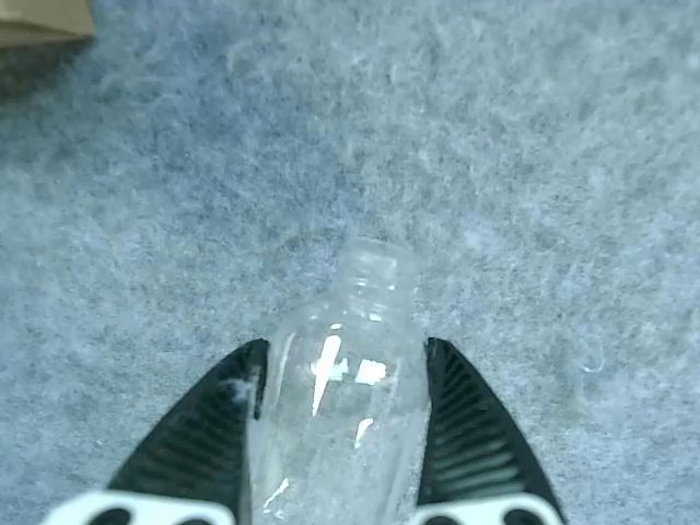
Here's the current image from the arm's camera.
### Distance, pixel (x=139, y=234) to pixel (x=442, y=493)?
a) 12.2 centimetres b) 6.2 centimetres c) 24.2 centimetres
a

### Find out if pixel (x=217, y=199) is farther than 25 centimetres from the camera
a) No b) Yes
a

### Please tell me the depth of pixel (x=139, y=234) as seen from the camera.
a) 27.7 centimetres b) 15.7 centimetres
b

### What is the true 3D distance from pixel (x=497, y=150) to pixel (x=217, y=199)?
a) 3.2 centimetres b) 1.9 centimetres c) 8.6 centimetres d) 5.2 centimetres
c

### Estimate the distance between the camera and pixel (x=563, y=382).
a) 35.6 centimetres b) 50.9 centimetres c) 24.9 centimetres d) 17.4 centimetres
d

